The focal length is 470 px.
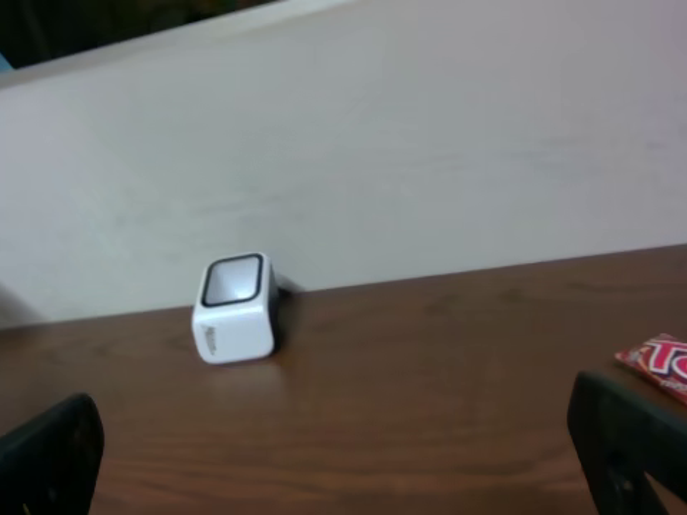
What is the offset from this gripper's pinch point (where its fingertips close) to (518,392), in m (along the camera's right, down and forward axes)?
(0.152, 0.080, 0.303)

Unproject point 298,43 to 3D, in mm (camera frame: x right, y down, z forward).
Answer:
(-53, -252, 541)

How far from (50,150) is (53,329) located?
277mm

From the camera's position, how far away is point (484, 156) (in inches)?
22.45

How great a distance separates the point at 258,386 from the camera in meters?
0.471

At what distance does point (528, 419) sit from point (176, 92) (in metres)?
0.532

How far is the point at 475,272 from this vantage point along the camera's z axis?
24.54 inches

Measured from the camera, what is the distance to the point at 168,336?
1.999ft

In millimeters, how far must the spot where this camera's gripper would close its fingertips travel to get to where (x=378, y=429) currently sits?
312

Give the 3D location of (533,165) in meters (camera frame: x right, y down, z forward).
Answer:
(0.228, -0.112, 0.569)

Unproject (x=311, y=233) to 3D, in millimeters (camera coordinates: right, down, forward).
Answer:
(-44, -32, 632)

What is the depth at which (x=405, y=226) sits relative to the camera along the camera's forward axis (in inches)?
24.17

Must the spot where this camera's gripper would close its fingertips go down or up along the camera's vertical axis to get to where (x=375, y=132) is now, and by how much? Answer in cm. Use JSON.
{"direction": "up", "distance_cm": 18.8}

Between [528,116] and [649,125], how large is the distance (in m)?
0.134

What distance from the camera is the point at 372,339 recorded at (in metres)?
0.517

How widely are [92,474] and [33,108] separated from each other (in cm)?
67.7

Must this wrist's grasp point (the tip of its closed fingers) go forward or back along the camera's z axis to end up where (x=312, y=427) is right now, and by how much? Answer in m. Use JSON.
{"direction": "forward", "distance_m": 0.308}

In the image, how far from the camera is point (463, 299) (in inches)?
22.20

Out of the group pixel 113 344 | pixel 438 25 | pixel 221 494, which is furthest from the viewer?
pixel 113 344

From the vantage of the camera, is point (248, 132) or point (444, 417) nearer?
point (444, 417)

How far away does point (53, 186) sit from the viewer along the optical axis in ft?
2.113

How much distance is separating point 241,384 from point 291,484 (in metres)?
0.154

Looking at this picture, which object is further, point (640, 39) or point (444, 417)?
point (640, 39)

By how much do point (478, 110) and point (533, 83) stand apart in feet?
0.211

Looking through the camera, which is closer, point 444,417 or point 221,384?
point 444,417

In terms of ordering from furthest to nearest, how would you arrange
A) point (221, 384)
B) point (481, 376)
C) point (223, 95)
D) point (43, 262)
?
point (43, 262), point (223, 95), point (221, 384), point (481, 376)

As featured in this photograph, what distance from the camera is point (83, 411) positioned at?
0.088m
